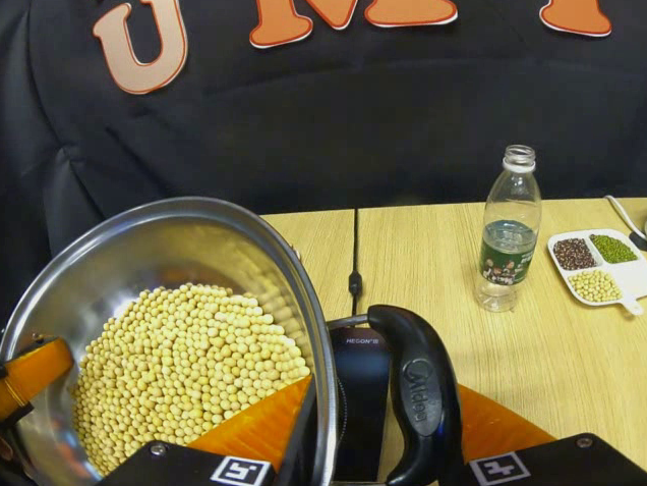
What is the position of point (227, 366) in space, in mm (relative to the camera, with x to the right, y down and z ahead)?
(-58, 80, 171)

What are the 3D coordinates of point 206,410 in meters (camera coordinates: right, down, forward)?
(-0.069, 0.105, 0.153)

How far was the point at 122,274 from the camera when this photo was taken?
21.5 cm

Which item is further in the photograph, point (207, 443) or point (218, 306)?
point (218, 306)

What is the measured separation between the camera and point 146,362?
182 mm

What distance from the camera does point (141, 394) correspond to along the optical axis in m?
0.163

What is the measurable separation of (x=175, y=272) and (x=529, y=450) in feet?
0.778

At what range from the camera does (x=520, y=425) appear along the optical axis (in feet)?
0.243

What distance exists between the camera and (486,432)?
7.5 cm

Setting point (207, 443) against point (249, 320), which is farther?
point (249, 320)

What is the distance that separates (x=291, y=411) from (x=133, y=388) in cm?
13.5

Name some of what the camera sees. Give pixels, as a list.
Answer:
- desk [576, 373]
- induction cooktop [352, 391]

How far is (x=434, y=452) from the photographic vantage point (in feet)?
0.249

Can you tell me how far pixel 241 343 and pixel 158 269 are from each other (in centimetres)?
9.7

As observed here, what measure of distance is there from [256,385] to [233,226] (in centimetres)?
9.8

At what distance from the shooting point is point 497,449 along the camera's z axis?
6.4 cm

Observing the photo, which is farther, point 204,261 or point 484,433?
point 204,261

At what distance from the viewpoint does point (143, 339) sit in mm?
194
